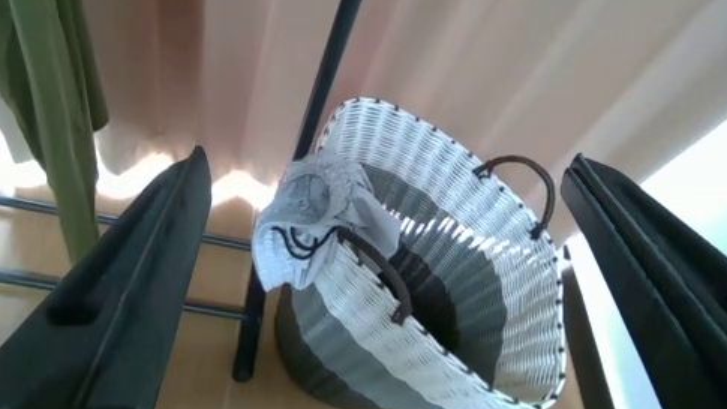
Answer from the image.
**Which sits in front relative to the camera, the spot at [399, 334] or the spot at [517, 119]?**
The nearer one is the spot at [399, 334].

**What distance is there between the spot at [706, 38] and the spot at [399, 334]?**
Somewhere around 27.3 inches.

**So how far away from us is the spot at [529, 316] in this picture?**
30.7 inches, roughly.

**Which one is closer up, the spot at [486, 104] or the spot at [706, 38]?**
The spot at [706, 38].

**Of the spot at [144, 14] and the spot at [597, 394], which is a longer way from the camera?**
It would be the spot at [597, 394].

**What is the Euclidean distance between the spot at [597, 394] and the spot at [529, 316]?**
About 22.6 inches, straight-line.

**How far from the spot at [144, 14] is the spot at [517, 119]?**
I get 28.0 inches.

